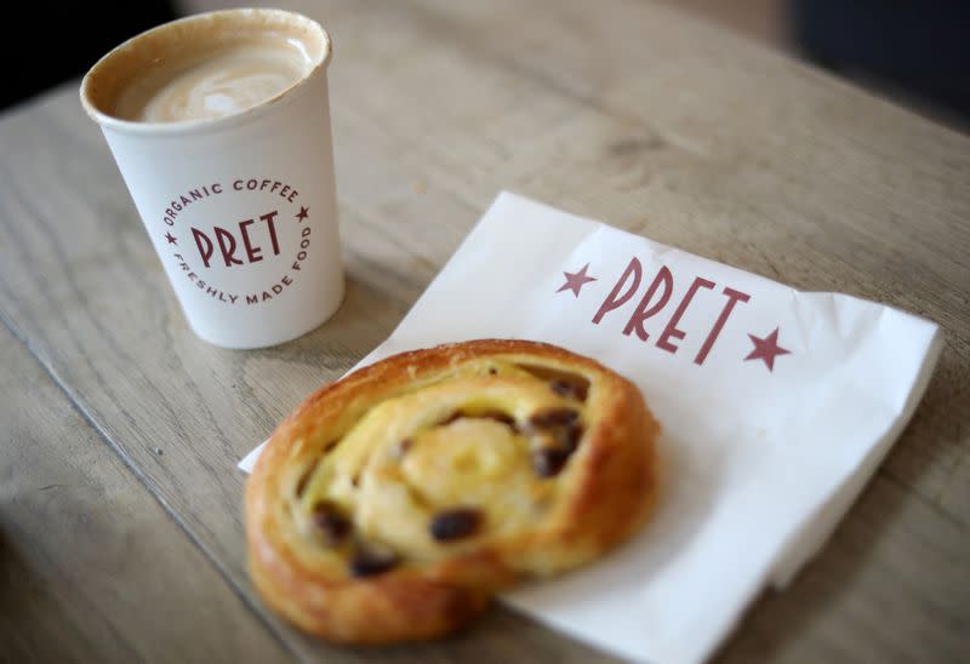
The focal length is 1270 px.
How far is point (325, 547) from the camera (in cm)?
34.0
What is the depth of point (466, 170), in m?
0.502
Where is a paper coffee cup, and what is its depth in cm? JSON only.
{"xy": [233, 184], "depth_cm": 38.5}
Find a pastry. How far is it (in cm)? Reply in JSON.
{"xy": [443, 486], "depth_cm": 34.2}
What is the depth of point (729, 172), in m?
0.484
